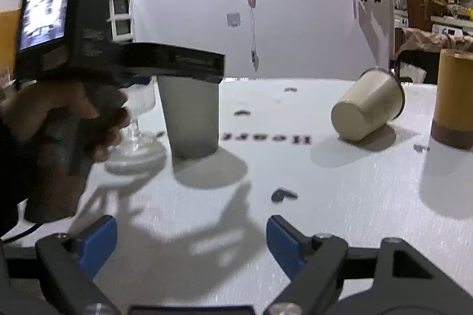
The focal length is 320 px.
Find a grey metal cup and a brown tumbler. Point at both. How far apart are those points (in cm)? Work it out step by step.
Grey metal cup: pixel (188, 102), depth ≈ 34.3 cm
Brown tumbler: pixel (460, 76), depth ≈ 28.3 cm
Difference in the image plane ≈ 33.2 cm
Depth difference = 34.3 - 28.3 = 6.0 cm
Total distance = √(difference in the image plane² + depth difference²) = √(33.2² + 6.0²) = 33.7 cm
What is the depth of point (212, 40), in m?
1.29
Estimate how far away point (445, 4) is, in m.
2.15
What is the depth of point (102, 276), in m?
0.20
